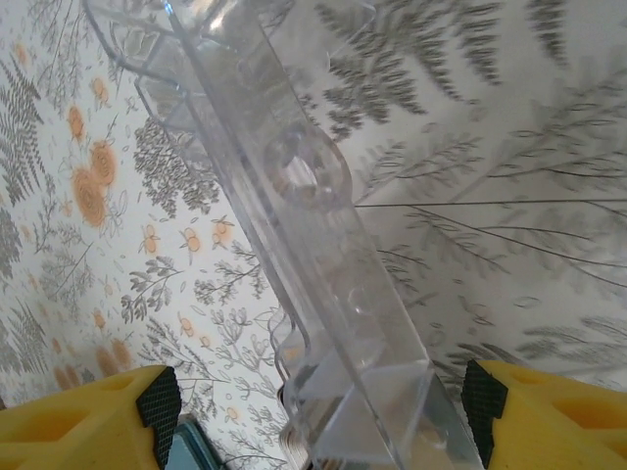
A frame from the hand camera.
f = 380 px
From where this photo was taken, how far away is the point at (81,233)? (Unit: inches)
Maybe 12.5 inches.
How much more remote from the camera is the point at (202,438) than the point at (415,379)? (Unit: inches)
It's 5.3 inches farther away.
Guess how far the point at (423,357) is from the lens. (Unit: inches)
That's 6.5 inches.
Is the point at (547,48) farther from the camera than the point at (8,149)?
No.
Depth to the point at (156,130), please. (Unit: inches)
The camera is 8.9 inches from the point at (156,130).
